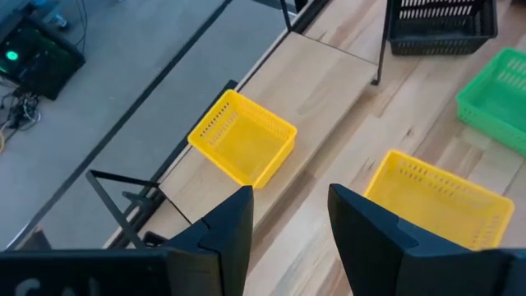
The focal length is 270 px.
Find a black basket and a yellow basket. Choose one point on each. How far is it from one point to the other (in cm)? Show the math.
Black basket: pixel (437, 27), depth ≈ 49.8 cm
Yellow basket: pixel (242, 136), depth ≈ 48.2 cm
Gap across the image ≈ 42.2 cm
Depth gap = 49.8 - 48.2 = 1.6 cm
Distance = √(gap across the image² + depth gap²) = √(42.2² + 1.6²) = 42.2 cm
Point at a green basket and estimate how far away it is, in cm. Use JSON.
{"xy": [491, 98], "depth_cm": 42.2}
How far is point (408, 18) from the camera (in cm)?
51.5
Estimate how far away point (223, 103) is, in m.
0.463
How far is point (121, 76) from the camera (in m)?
2.180
